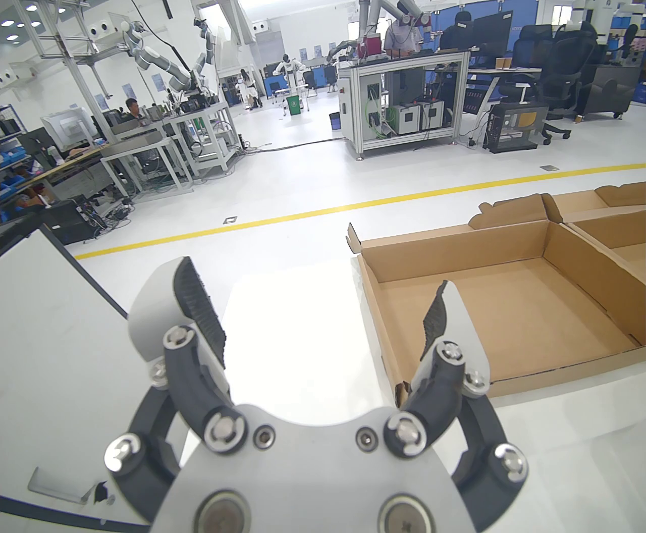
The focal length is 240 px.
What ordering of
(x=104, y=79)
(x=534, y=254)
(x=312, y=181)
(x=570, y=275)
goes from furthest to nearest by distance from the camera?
(x=104, y=79)
(x=312, y=181)
(x=534, y=254)
(x=570, y=275)

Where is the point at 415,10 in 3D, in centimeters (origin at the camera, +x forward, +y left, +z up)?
(233.4, -106.5, 275.4)

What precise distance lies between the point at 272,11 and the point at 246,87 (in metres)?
1.703

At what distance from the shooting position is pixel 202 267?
1765 millimetres

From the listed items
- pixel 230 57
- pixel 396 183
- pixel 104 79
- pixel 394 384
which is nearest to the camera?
pixel 394 384

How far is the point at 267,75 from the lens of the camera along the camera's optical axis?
19.026 feet

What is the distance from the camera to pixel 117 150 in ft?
9.130

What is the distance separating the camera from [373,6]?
2.341 meters

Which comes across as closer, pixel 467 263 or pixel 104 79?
pixel 467 263

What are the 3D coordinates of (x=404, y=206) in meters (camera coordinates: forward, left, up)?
(1.913, -0.712, 0.502)

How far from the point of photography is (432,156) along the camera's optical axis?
101.19 inches

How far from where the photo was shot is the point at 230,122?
3847 mm

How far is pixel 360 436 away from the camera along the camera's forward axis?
0.060 metres

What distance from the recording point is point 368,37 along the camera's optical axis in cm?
243.5

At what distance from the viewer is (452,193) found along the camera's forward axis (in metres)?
1.948

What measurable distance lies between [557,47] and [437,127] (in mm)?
1824

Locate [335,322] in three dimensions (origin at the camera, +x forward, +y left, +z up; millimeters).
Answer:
(372, -32, -81)

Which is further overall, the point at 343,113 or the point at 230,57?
the point at 230,57

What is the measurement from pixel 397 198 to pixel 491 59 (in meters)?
1.897

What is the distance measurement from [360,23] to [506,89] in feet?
5.985

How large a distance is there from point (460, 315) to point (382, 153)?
10.515 feet

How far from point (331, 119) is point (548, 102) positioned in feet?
9.827

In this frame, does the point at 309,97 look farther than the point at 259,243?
Yes
